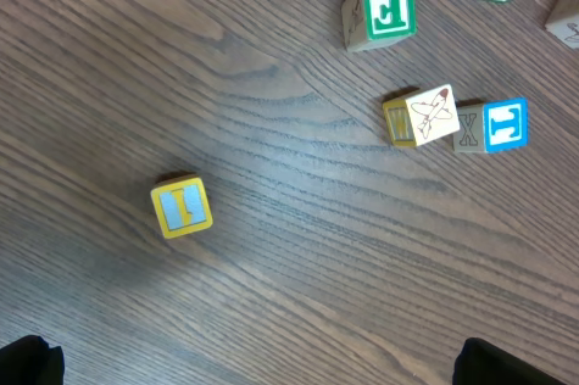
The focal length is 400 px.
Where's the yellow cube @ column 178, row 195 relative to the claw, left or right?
left
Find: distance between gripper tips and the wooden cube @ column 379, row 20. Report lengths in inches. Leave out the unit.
8.3
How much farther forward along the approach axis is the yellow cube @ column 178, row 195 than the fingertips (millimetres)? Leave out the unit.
136
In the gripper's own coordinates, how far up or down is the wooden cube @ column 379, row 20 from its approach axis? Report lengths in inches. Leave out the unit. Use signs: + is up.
3.0
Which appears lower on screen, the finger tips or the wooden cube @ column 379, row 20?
the finger tips
